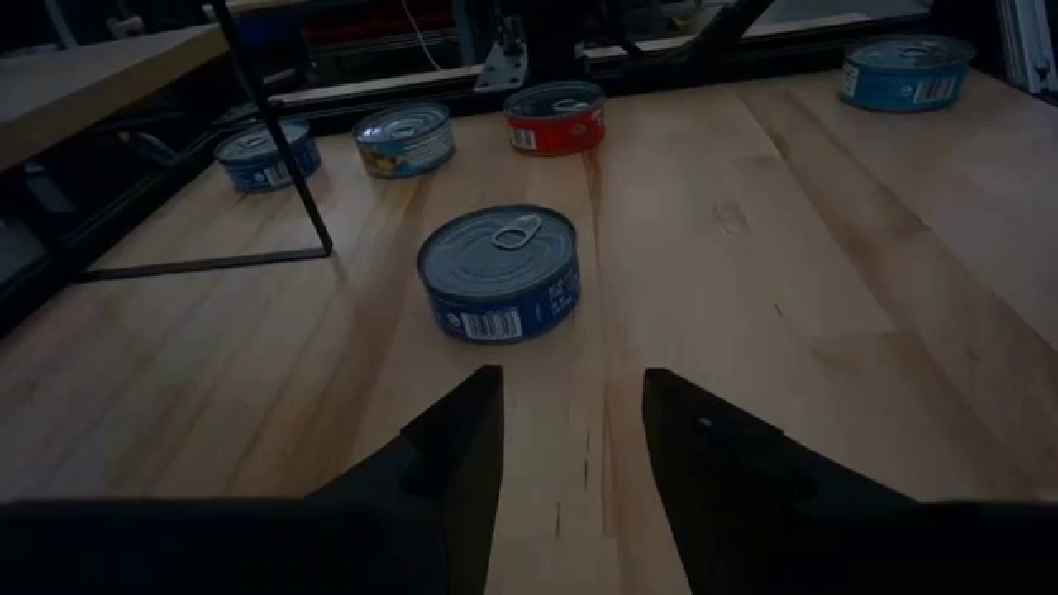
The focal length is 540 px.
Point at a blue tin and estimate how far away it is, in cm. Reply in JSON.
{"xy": [498, 273], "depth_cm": 26.4}
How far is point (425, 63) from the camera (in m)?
3.103
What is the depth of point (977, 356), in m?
0.220
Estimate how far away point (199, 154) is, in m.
0.524
